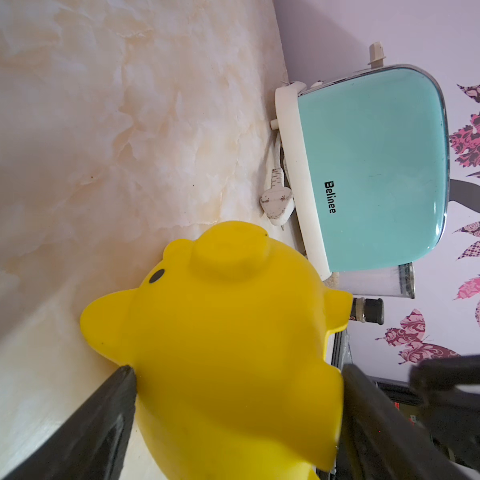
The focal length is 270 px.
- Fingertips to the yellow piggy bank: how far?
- The yellow piggy bank is 0.02 m away.
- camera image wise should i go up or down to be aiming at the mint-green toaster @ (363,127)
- Move up in the image.
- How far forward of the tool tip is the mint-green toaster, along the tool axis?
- That'd be 0.29 m.
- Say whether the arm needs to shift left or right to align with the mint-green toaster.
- The answer is right.
